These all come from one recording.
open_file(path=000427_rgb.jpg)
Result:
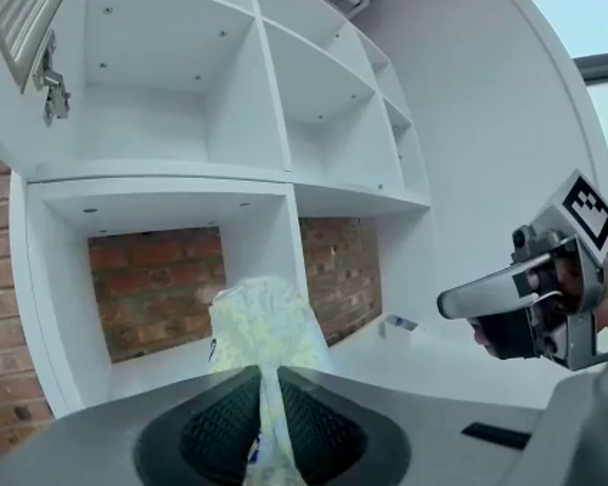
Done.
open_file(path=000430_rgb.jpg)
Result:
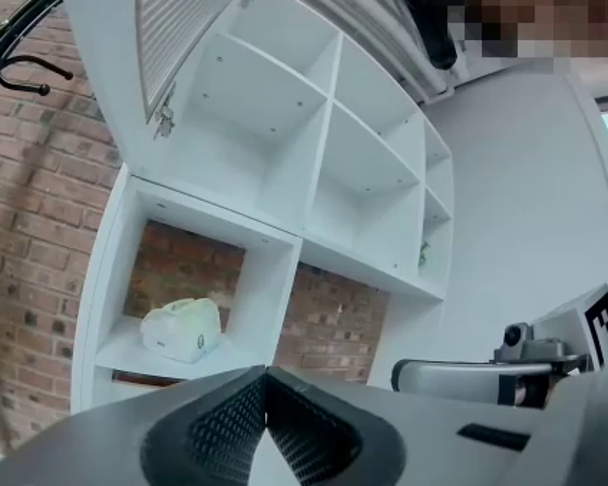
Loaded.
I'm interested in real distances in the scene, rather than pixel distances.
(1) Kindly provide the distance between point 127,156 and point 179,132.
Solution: Roughly 353 mm.
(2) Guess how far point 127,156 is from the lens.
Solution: Roughly 190 mm.
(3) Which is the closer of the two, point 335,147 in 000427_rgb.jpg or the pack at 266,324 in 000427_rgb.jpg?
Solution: The pack at 266,324 in 000427_rgb.jpg.
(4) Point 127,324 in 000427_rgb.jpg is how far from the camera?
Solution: Roughly 340 mm.
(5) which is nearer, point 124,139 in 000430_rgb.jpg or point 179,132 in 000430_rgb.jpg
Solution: Point 124,139 in 000430_rgb.jpg.
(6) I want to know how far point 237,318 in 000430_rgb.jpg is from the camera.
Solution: Roughly 465 mm.
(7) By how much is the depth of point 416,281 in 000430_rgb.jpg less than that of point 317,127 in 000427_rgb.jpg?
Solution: 101 mm.
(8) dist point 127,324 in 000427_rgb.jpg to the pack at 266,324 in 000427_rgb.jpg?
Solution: Roughly 432 mm.
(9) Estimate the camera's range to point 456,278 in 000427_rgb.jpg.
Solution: Roughly 737 mm.
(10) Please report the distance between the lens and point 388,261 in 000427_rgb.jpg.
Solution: Roughly 907 mm.
